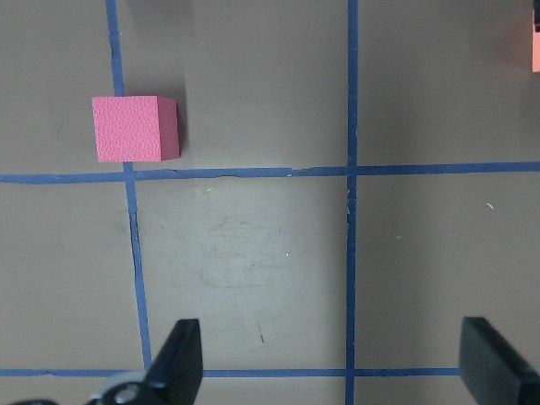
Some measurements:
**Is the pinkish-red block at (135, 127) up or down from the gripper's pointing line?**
up

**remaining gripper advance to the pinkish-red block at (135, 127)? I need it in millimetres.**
245 mm

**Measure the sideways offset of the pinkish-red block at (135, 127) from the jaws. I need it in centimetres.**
16.5 cm left

